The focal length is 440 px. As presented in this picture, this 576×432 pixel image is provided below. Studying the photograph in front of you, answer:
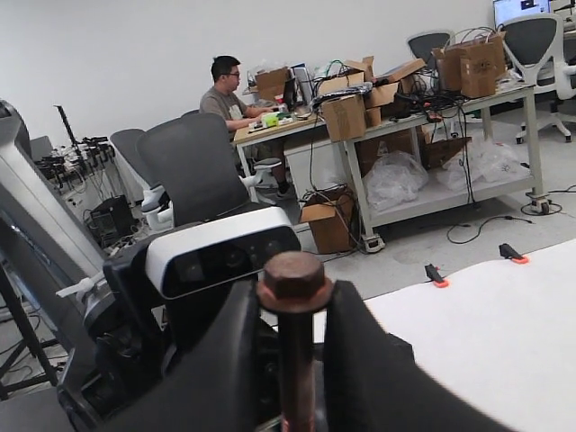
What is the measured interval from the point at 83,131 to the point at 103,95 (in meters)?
0.460

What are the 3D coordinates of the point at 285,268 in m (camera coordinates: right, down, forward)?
(-0.002, 0.017, 0.106)

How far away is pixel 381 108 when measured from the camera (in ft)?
8.717

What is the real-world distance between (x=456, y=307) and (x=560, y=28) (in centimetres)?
359.1

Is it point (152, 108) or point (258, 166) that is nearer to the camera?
point (258, 166)

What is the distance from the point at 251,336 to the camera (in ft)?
0.288

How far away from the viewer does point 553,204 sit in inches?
105.51

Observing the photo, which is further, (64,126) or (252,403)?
(64,126)

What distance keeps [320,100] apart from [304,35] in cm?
231.5

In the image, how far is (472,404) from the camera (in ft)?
1.542

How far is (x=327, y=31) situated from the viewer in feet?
14.974

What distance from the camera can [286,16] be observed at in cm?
449.8

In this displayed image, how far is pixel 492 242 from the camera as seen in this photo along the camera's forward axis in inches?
96.17

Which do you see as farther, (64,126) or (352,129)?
(64,126)

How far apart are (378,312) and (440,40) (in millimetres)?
4587

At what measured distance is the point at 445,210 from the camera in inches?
119.15

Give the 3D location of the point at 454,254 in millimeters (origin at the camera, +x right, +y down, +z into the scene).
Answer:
(896, 316, 2443)

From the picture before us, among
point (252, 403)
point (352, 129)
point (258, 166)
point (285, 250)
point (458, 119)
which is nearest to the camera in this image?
point (252, 403)

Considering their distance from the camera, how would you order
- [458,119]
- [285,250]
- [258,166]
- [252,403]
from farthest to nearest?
[258,166], [458,119], [285,250], [252,403]

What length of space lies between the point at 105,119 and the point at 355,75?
2.896 metres

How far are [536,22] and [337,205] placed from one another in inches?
87.34

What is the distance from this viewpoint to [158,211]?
2967 mm

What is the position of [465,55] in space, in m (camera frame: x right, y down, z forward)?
(0.988, -0.813, 2.521)
